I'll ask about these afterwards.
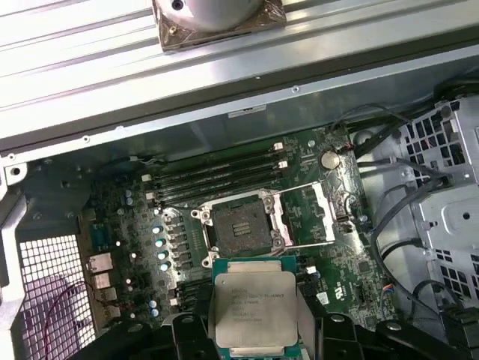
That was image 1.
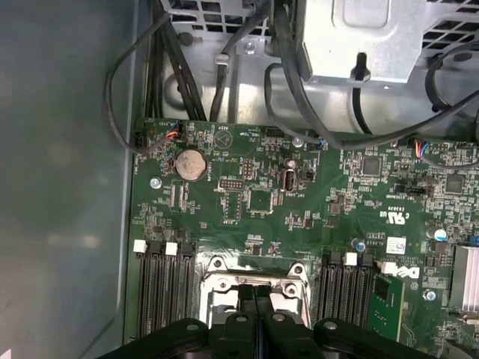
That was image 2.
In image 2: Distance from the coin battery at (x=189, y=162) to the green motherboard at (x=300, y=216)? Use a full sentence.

distance from the green motherboard at (x=300, y=216) to the coin battery at (x=189, y=162) is roughly 3.3 in

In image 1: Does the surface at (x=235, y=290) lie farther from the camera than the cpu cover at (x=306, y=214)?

no

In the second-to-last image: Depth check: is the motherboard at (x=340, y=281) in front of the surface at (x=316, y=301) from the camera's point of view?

no

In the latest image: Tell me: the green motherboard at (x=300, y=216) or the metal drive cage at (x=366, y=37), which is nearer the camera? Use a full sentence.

Of the green motherboard at (x=300, y=216) and the metal drive cage at (x=366, y=37), the one in front from the camera's view is the metal drive cage.

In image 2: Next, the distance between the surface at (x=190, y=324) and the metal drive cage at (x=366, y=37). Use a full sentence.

The actual distance between the surface at (x=190, y=324) and the metal drive cage at (x=366, y=37) is close to 5.1 in.

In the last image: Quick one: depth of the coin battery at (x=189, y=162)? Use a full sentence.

Looking through the camera, the coin battery at (x=189, y=162) is about 7.7 in away.

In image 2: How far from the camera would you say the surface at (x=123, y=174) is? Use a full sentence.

The photo places the surface at (x=123, y=174) at a depth of 7.6 in.

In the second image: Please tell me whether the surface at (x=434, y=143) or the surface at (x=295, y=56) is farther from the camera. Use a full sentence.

Of the surface at (x=434, y=143) and the surface at (x=295, y=56), the more distant from the viewpoint is the surface at (x=434, y=143).

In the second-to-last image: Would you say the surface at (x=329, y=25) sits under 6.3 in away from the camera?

no

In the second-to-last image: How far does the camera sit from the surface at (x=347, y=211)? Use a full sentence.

Seen from the camera, the surface at (x=347, y=211) lies at a depth of 13.0 in.

